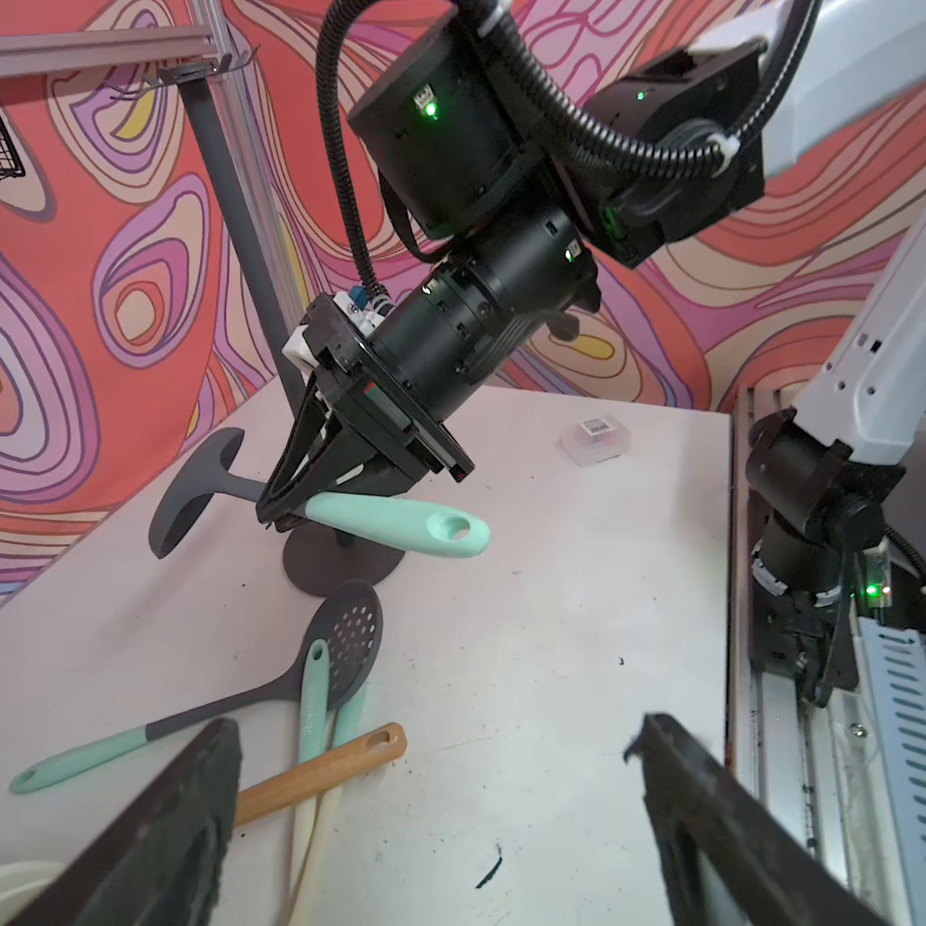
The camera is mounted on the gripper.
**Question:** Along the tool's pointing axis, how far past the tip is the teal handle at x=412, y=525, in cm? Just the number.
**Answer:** 11.2

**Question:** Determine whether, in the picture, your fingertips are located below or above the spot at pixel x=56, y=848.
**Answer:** above

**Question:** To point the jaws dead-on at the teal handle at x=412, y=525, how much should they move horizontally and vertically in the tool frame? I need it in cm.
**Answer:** left: 1.0 / down: 3.0

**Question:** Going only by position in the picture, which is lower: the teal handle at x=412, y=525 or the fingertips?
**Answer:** the fingertips

